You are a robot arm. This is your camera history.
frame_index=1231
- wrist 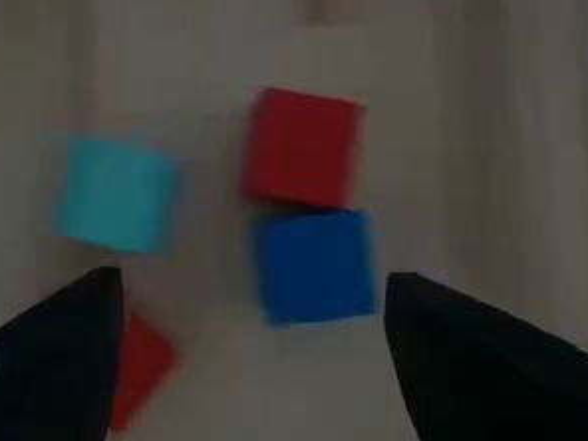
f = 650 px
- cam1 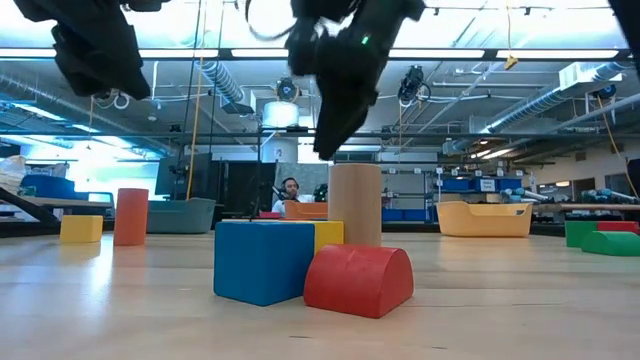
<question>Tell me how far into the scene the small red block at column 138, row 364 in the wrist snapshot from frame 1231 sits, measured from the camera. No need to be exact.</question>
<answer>0.19 m.</answer>
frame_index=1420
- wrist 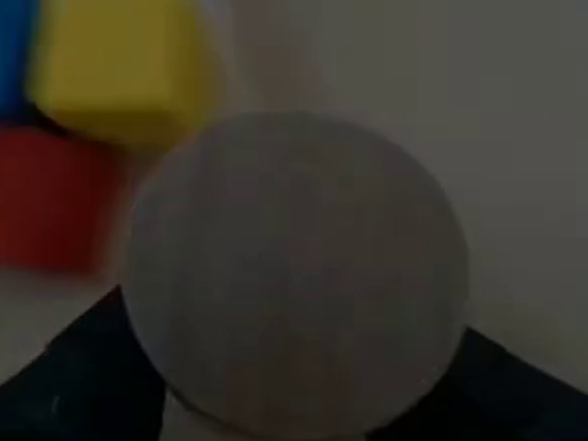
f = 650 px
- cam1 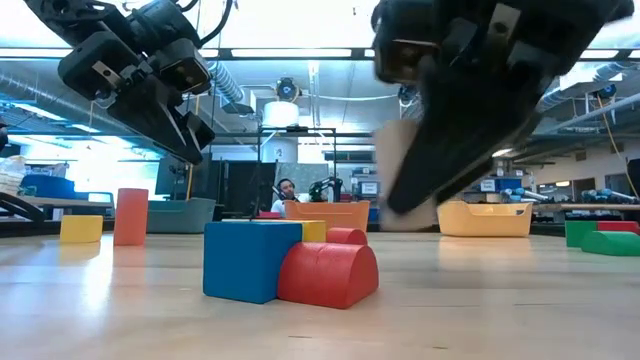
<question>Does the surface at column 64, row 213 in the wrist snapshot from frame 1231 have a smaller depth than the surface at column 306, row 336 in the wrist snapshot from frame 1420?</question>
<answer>No.</answer>
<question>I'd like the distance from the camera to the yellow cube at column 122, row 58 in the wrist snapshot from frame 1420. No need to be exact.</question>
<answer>0.13 m.</answer>
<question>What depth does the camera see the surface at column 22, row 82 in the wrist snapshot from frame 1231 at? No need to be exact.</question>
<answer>0.20 m.</answer>
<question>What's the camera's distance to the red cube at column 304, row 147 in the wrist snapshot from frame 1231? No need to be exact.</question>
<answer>0.18 m.</answer>
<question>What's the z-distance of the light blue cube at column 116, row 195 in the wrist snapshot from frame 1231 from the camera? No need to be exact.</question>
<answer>0.19 m.</answer>
